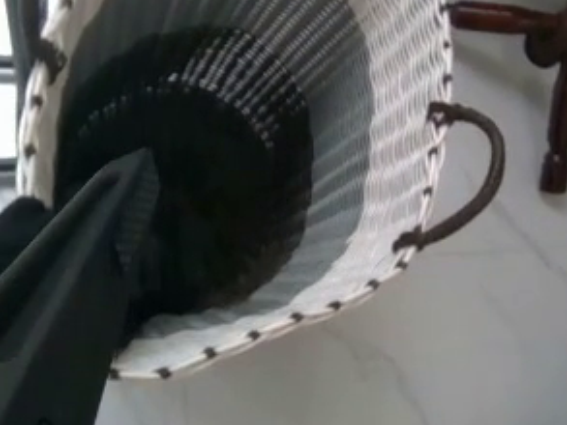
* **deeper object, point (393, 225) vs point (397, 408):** point (397, 408)
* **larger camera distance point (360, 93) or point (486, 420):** point (486, 420)
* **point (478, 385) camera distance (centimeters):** 102.9
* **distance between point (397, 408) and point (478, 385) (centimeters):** 15.9
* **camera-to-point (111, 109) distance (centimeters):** 84.2
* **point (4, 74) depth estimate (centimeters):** 87.8
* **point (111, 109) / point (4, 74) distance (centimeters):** 16.3
